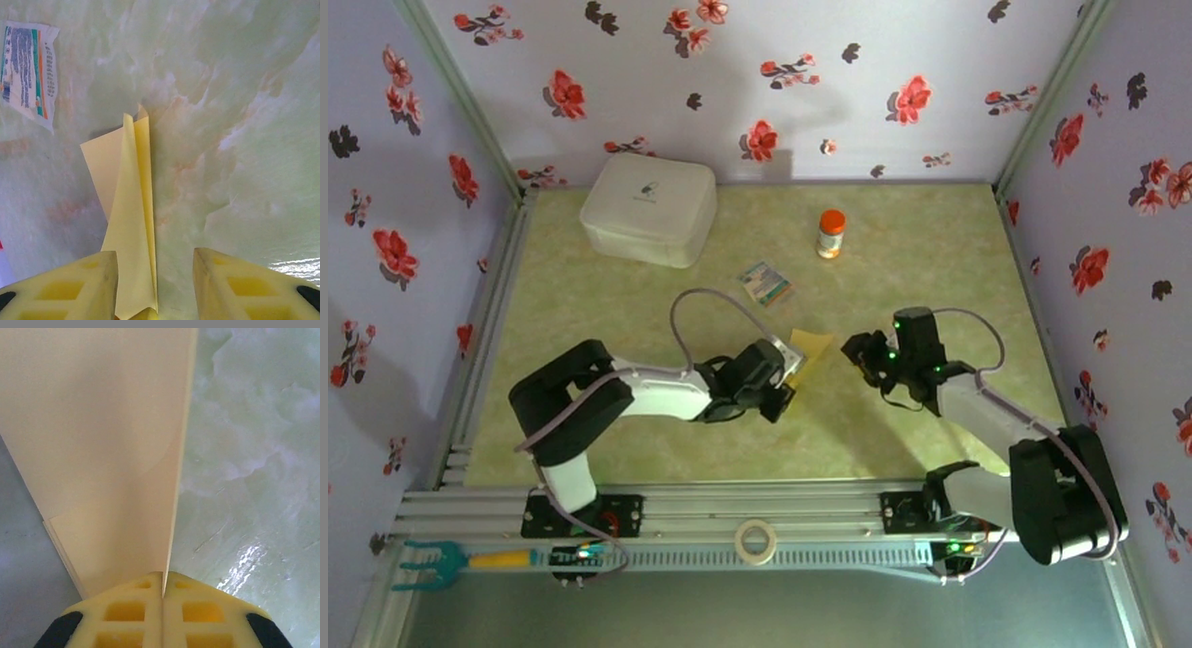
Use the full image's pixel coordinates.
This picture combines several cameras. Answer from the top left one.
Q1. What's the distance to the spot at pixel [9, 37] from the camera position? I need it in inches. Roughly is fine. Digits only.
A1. 11

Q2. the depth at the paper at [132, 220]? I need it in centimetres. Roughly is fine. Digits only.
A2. 17

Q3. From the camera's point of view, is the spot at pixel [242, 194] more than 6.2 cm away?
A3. Yes

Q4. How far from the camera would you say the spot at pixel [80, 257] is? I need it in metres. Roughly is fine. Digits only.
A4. 0.29

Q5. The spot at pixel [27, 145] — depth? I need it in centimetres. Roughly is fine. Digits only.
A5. 33

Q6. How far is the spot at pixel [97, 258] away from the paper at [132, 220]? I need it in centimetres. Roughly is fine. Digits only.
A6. 9

